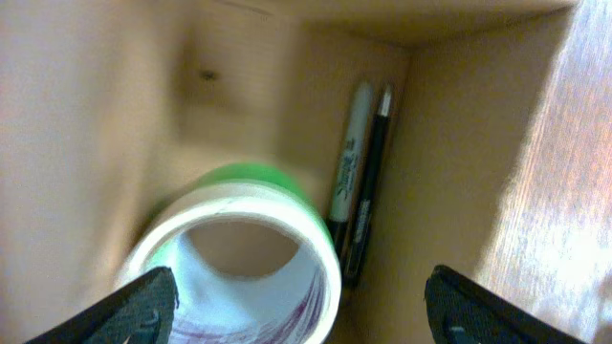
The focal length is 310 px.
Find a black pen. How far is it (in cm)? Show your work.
Pixel: (360, 229)
Edges: (350, 285), (388, 85)
Size in pixels = √((388 − 350)² + (285 − 85)²) = 204 px
Real size ≈ 13.8 cm
Distance = focal length × real size / size in pixels = 310 × 13.8 / 204 = 21.0 cm
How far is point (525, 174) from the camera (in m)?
0.23
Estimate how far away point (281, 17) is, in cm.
17.0
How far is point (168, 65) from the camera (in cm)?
16.7
